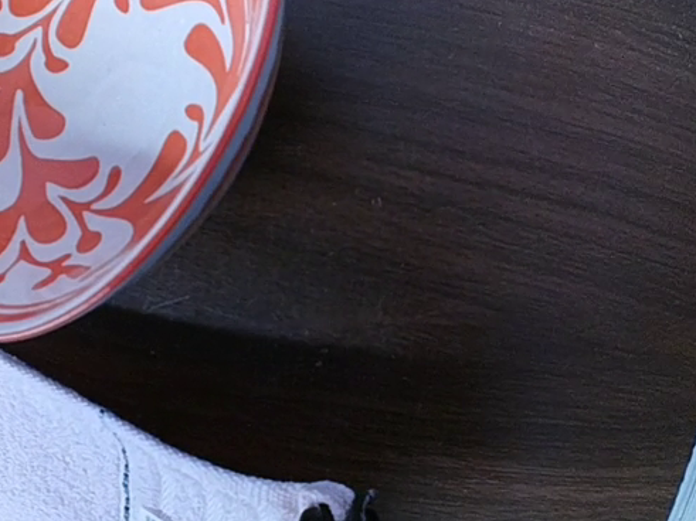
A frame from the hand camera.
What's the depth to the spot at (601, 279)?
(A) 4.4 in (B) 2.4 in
(A) 4.4 in
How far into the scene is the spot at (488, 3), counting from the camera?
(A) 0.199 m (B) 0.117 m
(B) 0.117 m
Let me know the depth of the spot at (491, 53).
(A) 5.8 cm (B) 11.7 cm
(B) 11.7 cm
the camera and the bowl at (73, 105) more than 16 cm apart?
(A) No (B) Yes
(A) No
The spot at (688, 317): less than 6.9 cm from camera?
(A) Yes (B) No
(B) No
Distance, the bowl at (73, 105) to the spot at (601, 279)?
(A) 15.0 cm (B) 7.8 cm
(A) 15.0 cm
